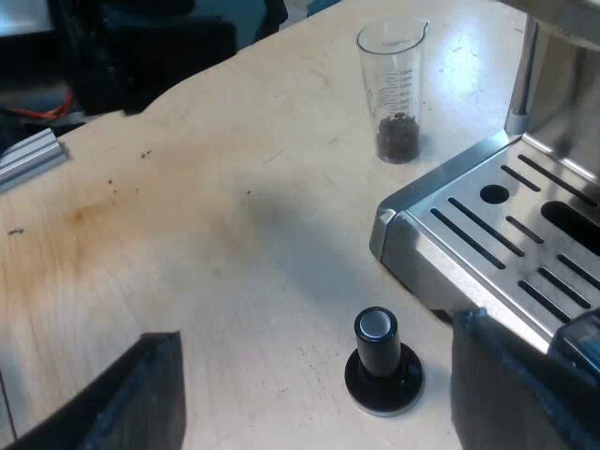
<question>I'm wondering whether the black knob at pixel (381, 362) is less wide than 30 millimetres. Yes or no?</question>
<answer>no</answer>
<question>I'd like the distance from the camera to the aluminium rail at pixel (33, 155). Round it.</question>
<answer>Roughly 60 centimetres from the viewpoint.</answer>
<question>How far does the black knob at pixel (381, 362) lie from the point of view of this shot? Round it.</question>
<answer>Depth: 34 centimetres.</answer>
